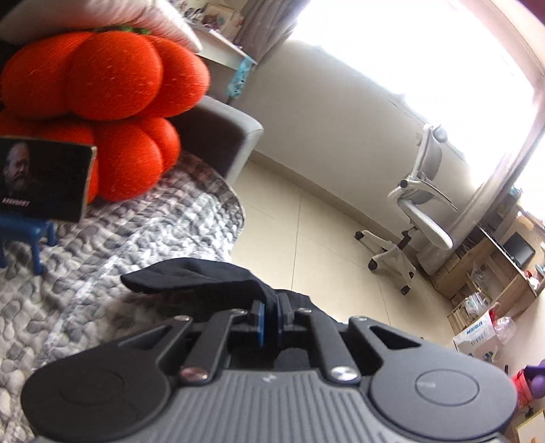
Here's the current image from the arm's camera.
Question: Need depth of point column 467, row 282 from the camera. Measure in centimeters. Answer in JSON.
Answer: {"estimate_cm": 178.7}

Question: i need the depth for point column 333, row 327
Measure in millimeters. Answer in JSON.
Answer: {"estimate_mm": 87}

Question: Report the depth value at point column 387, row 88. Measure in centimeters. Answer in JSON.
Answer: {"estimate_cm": 156.5}

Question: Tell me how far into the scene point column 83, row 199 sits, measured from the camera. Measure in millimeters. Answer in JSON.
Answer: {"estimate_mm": 192}

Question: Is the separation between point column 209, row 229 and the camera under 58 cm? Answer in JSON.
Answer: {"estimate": true}

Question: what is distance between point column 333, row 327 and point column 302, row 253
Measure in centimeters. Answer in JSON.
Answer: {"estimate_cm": 121.4}

